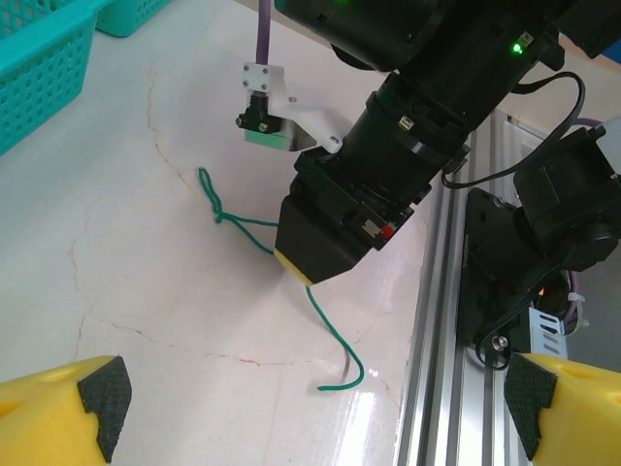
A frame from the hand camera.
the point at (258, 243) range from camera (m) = 0.32
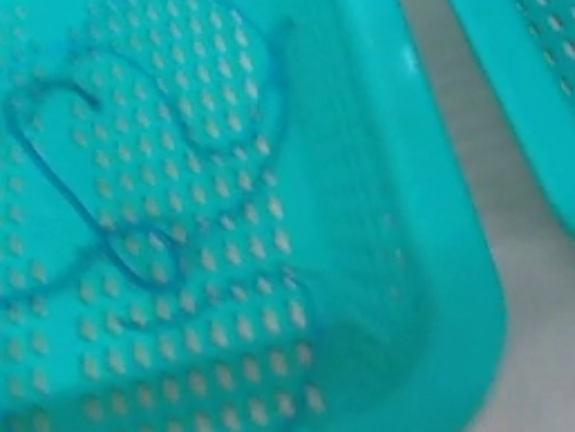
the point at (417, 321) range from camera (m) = 0.17
